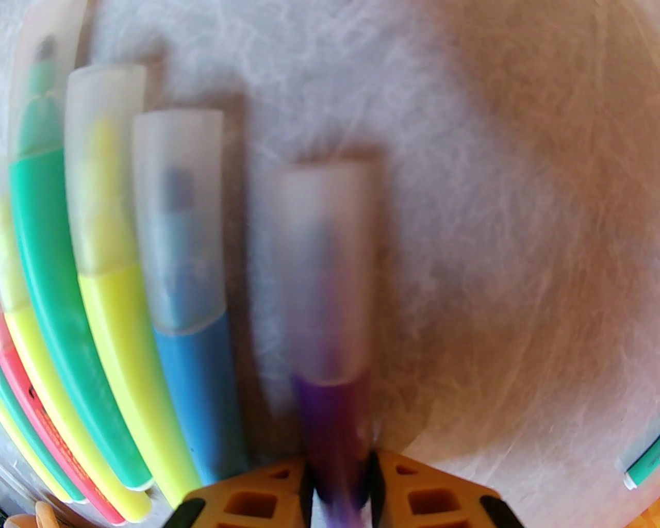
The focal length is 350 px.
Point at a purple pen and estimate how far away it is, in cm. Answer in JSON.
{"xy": [324, 215], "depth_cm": 5.7}
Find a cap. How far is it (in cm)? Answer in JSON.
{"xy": [104, 96], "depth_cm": 4.1}
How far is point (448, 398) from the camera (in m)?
0.080
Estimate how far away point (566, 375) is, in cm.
7.9
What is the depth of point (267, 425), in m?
0.082
